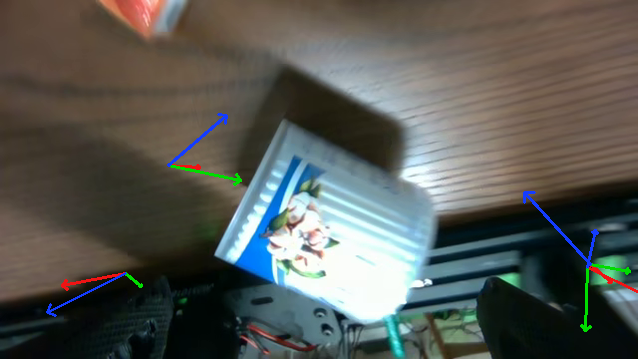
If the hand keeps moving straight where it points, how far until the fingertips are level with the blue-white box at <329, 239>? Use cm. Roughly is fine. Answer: ~4 centimetres.
